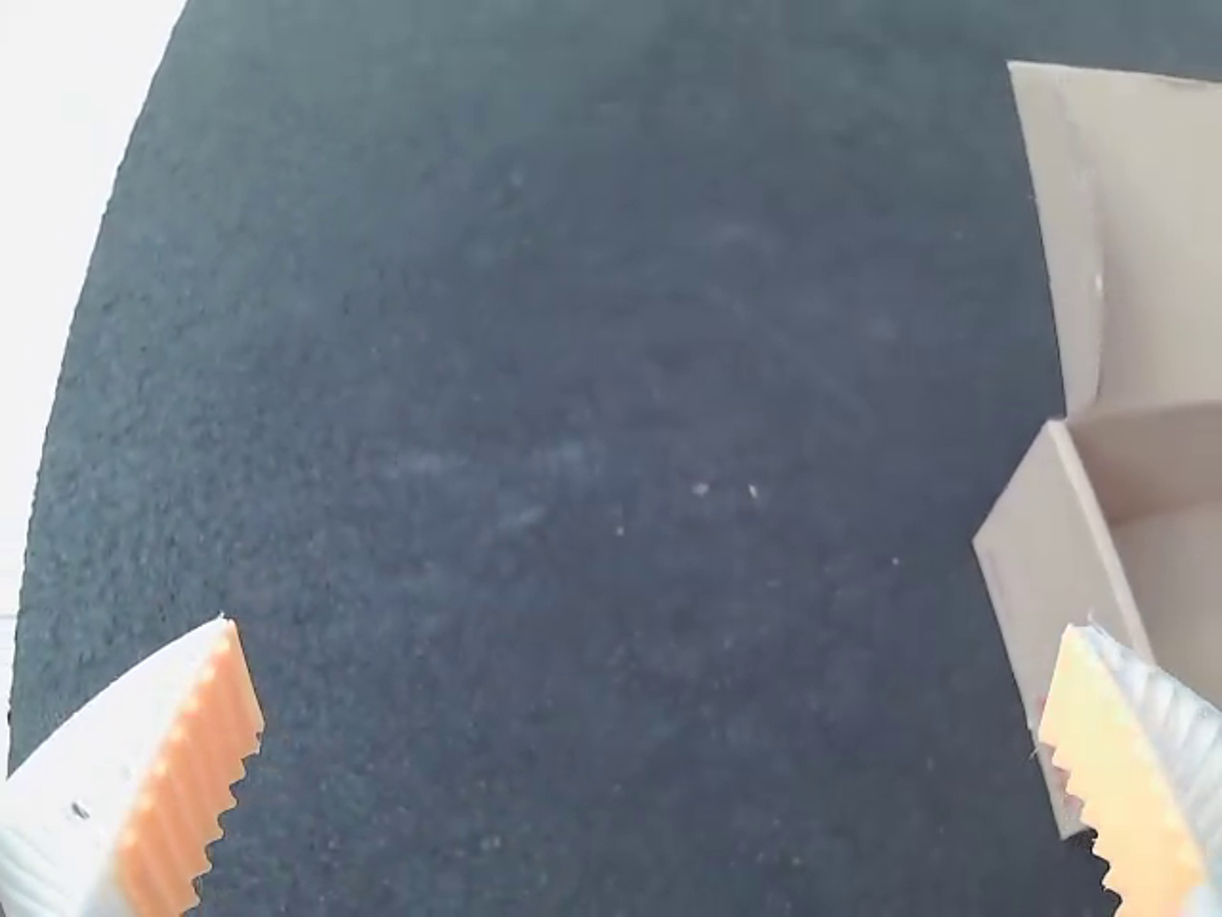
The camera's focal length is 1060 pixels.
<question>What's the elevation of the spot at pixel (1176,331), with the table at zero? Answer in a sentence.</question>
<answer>Its height is 10.8cm.</answer>
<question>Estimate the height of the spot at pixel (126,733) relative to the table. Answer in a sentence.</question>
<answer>It's 24.4cm up.</answer>
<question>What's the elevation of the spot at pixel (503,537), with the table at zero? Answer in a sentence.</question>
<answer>Its height is 0.0cm.</answer>
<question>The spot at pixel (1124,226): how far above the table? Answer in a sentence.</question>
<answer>It's 12.6cm up.</answer>
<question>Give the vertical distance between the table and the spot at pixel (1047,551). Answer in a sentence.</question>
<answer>It's 5.6cm up.</answer>
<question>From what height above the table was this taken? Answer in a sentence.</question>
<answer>It's 34.9cm up.</answer>
